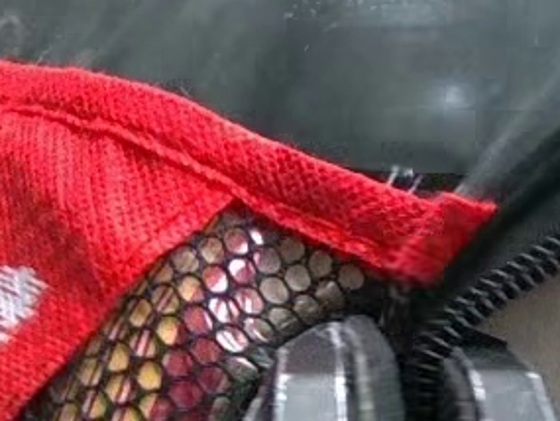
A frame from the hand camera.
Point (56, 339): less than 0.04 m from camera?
No.
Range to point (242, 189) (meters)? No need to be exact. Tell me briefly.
Roughly 0.10 m from the viewpoint.
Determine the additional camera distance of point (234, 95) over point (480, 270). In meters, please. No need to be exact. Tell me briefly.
Around 0.02 m, I think.
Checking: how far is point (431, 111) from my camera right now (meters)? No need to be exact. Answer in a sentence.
It's about 0.10 m away.
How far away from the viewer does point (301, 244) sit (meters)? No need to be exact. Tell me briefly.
0.10 m, roughly.
